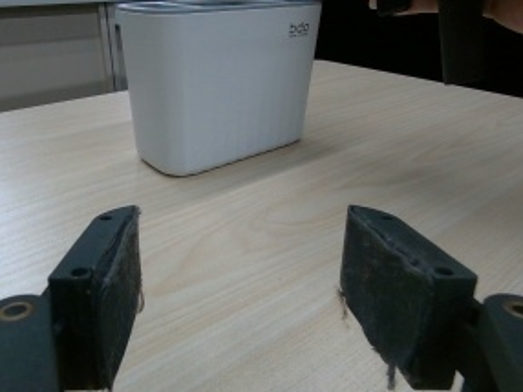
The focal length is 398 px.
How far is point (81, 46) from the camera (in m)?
1.544
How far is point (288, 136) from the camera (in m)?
0.338
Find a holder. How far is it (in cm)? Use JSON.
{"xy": [216, 75], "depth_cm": 26.5}
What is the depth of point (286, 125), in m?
0.330
